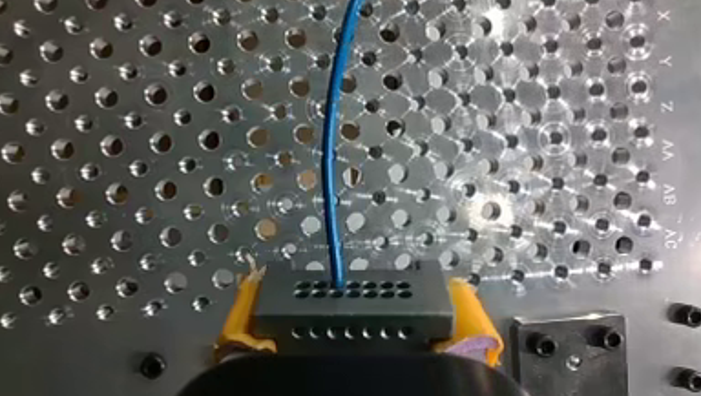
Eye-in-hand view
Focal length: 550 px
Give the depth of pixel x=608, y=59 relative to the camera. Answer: about 247 mm
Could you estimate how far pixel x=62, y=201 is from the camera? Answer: about 231 mm
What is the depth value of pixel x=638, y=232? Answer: about 251 mm
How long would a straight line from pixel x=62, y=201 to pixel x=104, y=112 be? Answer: about 42 mm
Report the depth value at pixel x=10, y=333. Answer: about 230 mm
